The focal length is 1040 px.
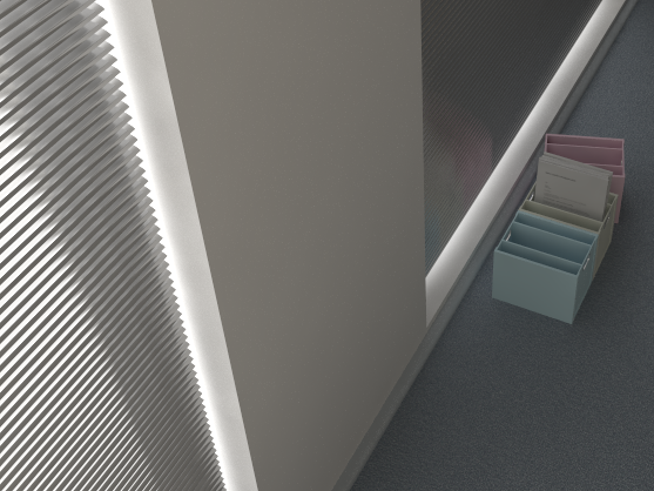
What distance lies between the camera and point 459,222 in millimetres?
3120

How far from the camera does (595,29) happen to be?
3873mm

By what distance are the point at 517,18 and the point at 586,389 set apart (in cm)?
110

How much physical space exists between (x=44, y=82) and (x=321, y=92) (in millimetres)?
645

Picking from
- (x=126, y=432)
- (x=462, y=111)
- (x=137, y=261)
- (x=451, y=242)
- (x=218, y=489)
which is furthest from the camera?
(x=451, y=242)

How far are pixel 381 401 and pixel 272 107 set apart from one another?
3.92 feet

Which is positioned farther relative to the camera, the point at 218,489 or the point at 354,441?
the point at 354,441

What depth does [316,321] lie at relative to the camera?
218 cm

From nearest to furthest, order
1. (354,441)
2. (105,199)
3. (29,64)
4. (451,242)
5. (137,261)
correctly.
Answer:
(29,64) → (105,199) → (137,261) → (354,441) → (451,242)

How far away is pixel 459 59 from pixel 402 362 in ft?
2.68

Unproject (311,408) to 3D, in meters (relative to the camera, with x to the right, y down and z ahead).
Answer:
(-0.03, 0.35, 2.30)

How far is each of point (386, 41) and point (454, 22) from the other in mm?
562

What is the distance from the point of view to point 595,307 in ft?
9.73

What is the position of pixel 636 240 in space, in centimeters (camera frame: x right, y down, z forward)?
(95, -1, 314)

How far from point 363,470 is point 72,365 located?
1230 millimetres

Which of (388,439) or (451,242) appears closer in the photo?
(388,439)

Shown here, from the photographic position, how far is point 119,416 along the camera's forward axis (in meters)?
1.74

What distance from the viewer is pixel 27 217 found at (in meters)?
1.40

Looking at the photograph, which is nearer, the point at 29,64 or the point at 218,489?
the point at 29,64

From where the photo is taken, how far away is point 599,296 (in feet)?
9.82

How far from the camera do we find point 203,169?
5.28 ft

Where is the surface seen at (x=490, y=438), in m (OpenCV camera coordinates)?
(0.42, 0.50, 2.69)

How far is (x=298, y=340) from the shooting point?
2130mm
